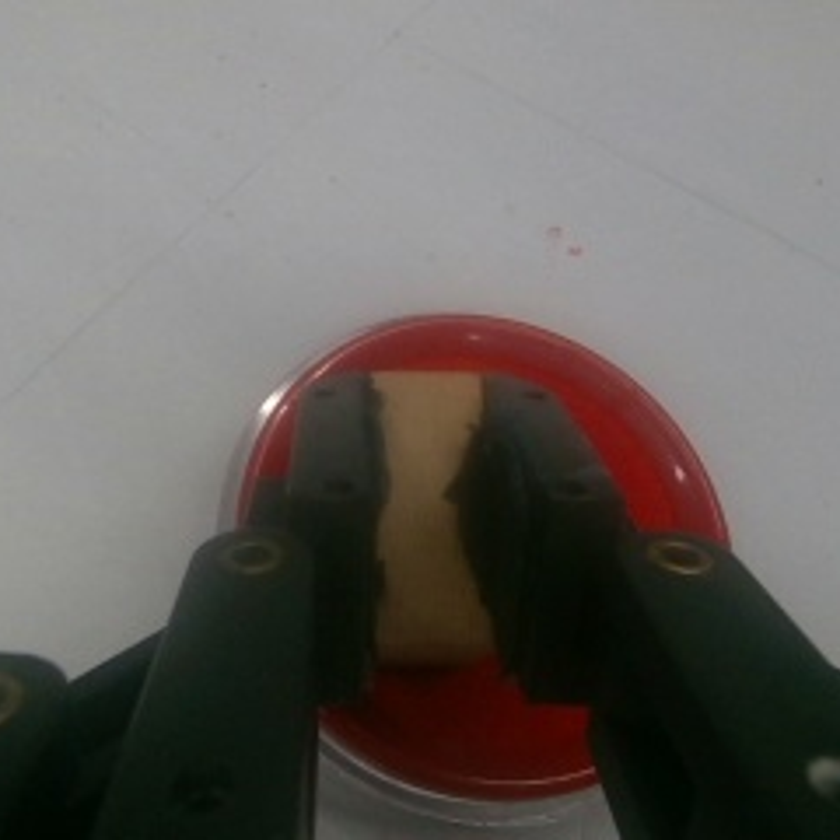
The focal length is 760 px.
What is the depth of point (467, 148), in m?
0.17
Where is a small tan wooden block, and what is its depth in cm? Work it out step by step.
Position in the image: (435, 631)
Endpoints: (428, 371), (436, 662)
Span in the image = sqrt((436 - 428)**2 + (662 - 371)**2) = 291 px
True span ~ 3.5 cm
Distance = focal length * true span / span in the image = 760 * 3.5 / 291 = 9.1 cm
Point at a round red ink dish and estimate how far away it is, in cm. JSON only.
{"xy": [470, 757], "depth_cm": 9.9}
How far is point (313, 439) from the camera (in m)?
0.09
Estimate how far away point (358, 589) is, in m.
0.08
